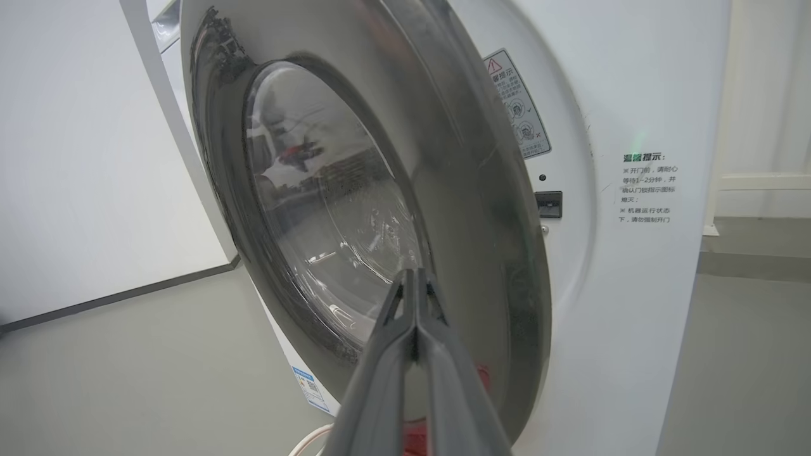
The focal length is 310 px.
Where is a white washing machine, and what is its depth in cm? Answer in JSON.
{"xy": [633, 285], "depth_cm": 23.2}
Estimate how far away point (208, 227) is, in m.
1.838
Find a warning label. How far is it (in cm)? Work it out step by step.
Pixel: (516, 105)
Edge pixels: (497, 51), (539, 155)
Size in pixels = sqrt((539 - 497)**2 + (155 - 51)**2) = 112 px
Actual size ~ 8.4 cm
Depth = focal length * actual size / size in pixels = 310 * 8.4 / 112 = 23.2 cm
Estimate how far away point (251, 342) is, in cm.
106.0
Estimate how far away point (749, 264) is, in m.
0.806
